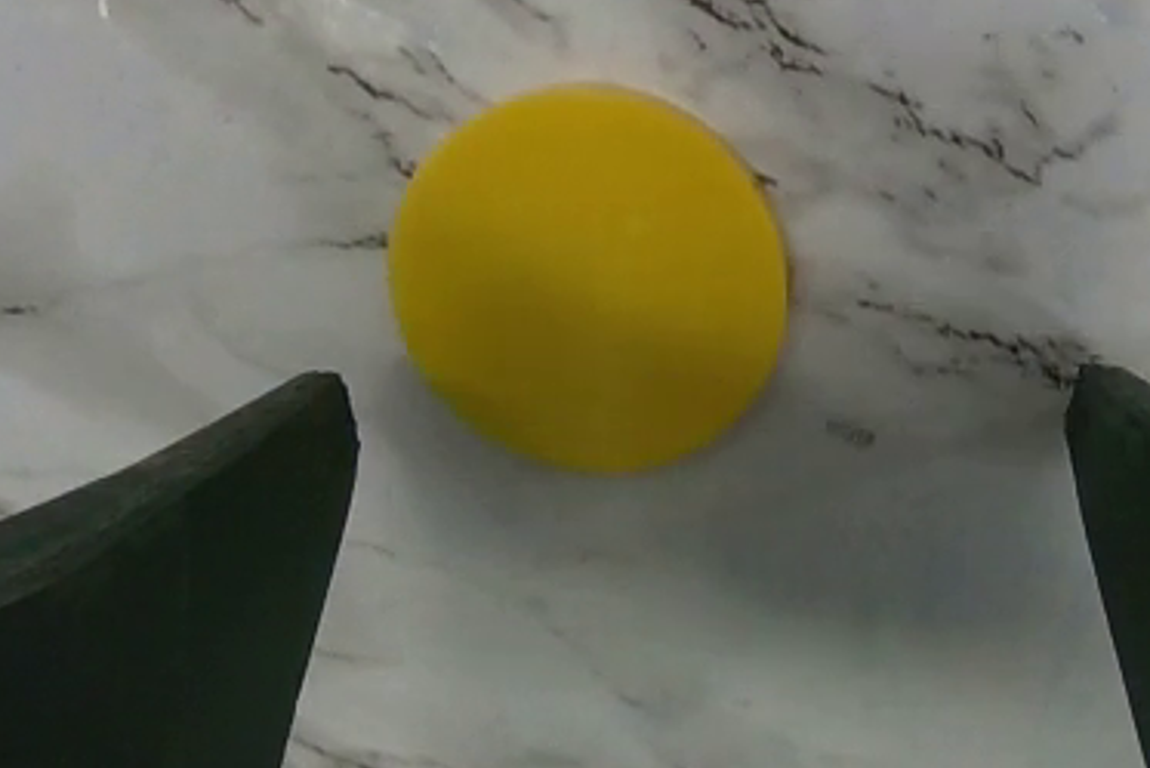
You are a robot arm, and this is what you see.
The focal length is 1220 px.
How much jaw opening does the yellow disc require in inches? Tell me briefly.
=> It's about 1.9 inches across.
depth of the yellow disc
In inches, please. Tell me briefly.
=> 6.0 inches.
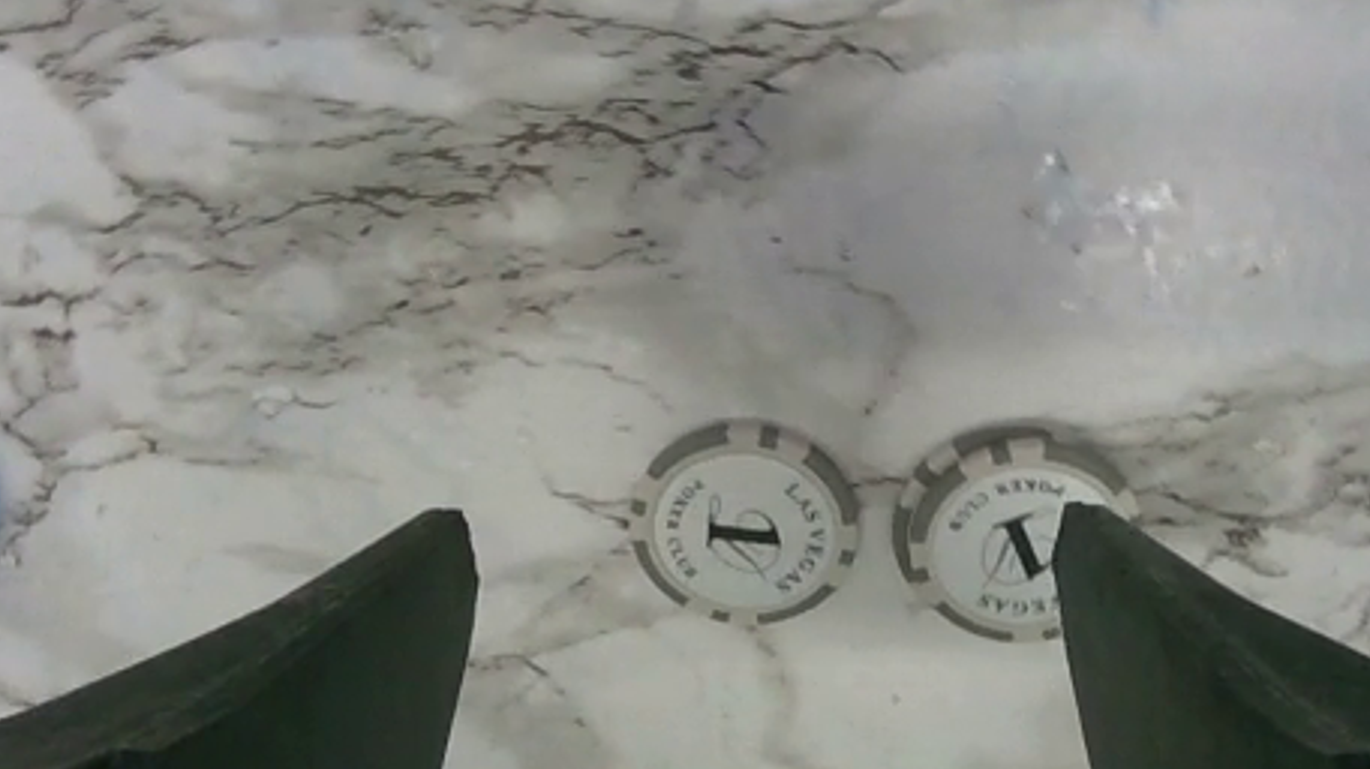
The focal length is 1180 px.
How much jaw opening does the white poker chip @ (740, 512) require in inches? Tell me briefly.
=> It's about 1.6 inches across.
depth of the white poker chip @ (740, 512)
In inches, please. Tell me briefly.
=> 8.2 inches.
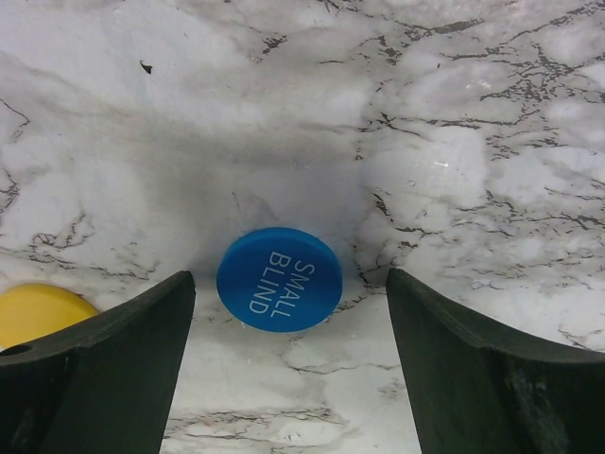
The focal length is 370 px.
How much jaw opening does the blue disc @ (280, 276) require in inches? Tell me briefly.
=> It's about 1.9 inches across.
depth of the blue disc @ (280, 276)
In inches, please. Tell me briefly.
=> 5.7 inches.
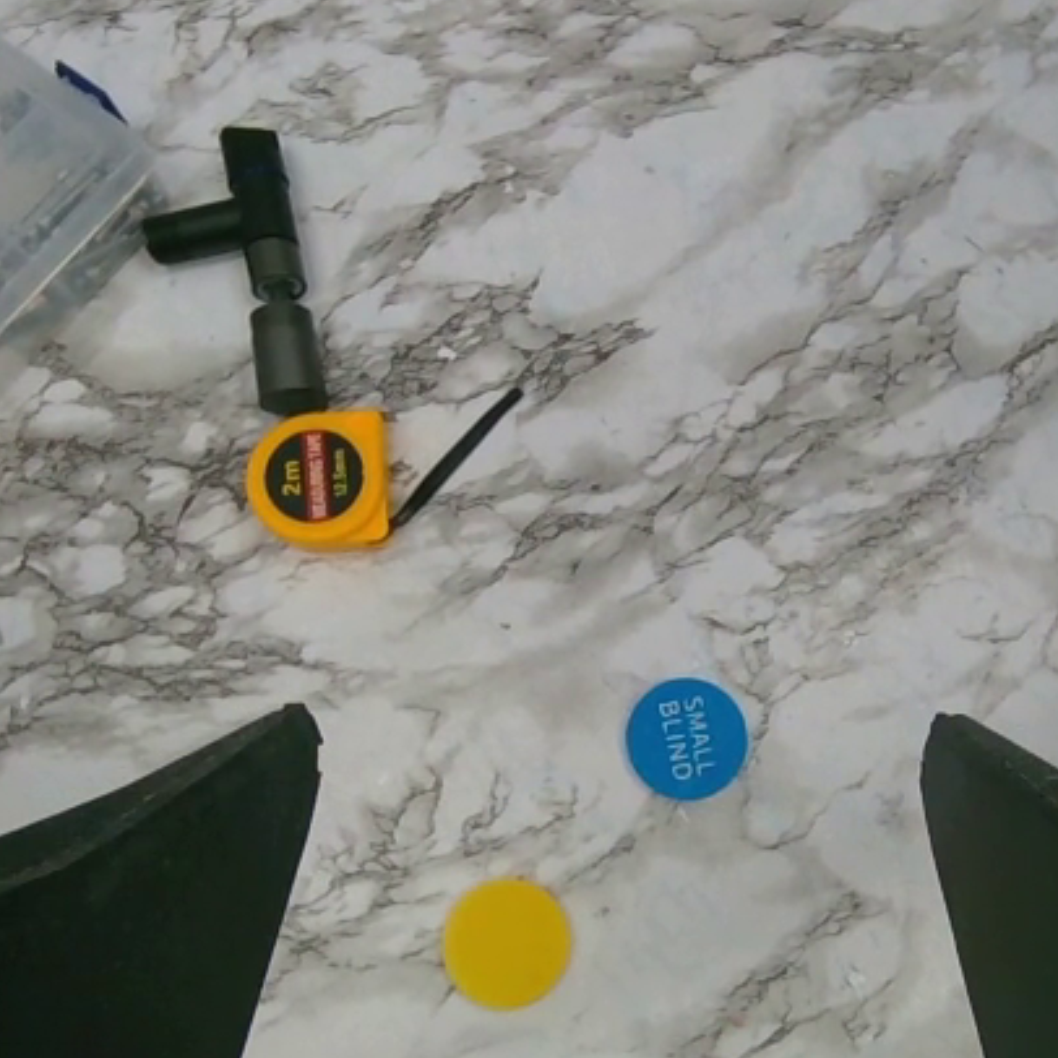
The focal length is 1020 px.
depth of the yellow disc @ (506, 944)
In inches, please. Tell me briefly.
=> 15.9 inches.
